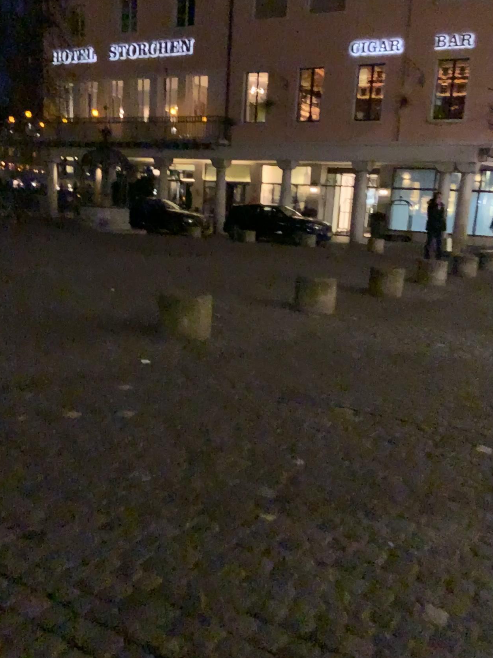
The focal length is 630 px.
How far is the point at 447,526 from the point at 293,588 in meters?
0.81

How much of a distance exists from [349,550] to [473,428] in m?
1.75

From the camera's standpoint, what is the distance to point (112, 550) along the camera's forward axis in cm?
228

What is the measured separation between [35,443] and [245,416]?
1.22 metres

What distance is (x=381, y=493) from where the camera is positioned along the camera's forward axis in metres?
2.83

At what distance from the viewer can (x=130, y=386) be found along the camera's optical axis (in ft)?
14.1

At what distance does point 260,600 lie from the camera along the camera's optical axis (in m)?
2.03

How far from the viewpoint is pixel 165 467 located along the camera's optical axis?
3017 millimetres

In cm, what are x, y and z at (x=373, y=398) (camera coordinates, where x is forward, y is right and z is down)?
(426, 85, 47)

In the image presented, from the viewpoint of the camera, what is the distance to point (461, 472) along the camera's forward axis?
10.2ft

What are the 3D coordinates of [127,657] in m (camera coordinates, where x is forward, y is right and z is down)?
(1.74, -0.33, 0.90)

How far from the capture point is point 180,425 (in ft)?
11.8

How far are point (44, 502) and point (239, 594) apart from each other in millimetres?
1002

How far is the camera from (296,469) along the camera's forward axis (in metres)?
3.04

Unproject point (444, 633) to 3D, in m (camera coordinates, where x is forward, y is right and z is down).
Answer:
(1.92, 0.60, 0.92)

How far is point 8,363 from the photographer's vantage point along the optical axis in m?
4.69
